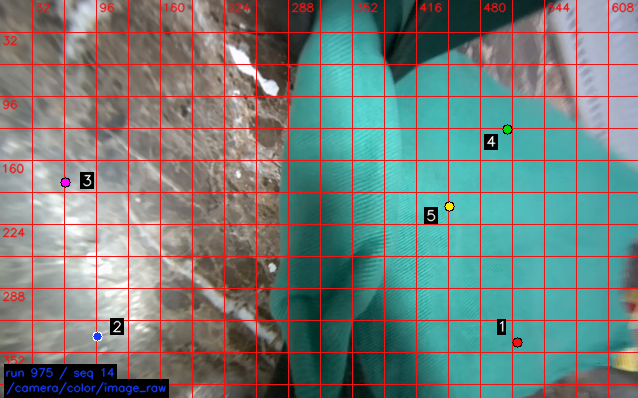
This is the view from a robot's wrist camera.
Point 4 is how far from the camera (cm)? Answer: 16.6cm
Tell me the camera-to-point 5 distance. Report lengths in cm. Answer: 13.0cm
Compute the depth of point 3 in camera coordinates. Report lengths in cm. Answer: 8.4cm
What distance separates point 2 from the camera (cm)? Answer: 8.6cm
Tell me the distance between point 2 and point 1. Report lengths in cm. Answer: 23.4cm
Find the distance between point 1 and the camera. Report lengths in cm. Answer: 15.1cm
